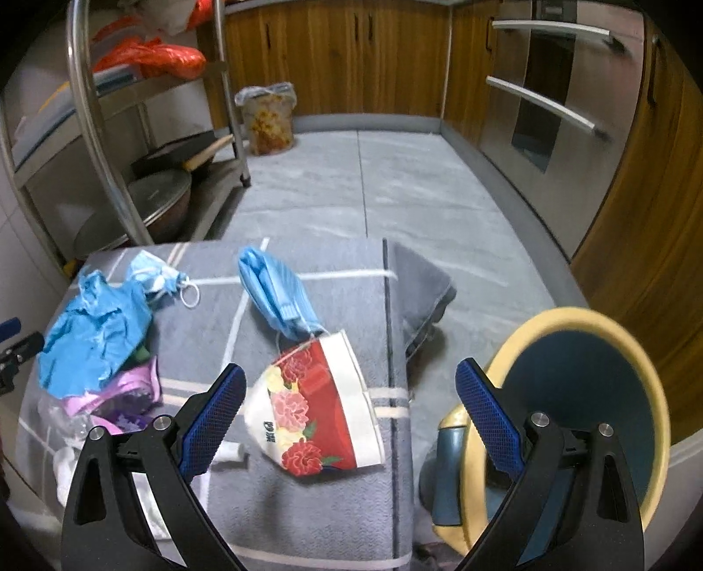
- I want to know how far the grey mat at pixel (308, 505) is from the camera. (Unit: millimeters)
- Approximately 133 mm.
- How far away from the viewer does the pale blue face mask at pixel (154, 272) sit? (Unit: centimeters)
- Approximately 24.3 cm.
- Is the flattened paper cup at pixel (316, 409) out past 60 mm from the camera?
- Yes.
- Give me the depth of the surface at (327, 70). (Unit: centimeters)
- Approximately 95.0 cm.
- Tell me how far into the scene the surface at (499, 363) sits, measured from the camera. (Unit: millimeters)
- Approximately 162 mm.
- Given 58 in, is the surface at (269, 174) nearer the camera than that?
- Yes.
